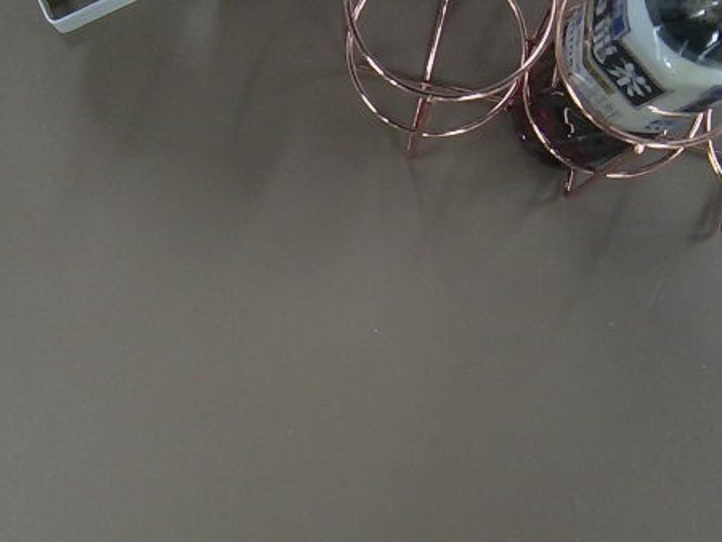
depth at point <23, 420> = 0.41 m
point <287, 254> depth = 0.42 m
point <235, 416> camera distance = 0.41 m
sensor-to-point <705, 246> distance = 0.42 m
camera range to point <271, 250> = 0.42 m
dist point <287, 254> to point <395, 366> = 0.09 m
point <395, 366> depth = 0.41 m
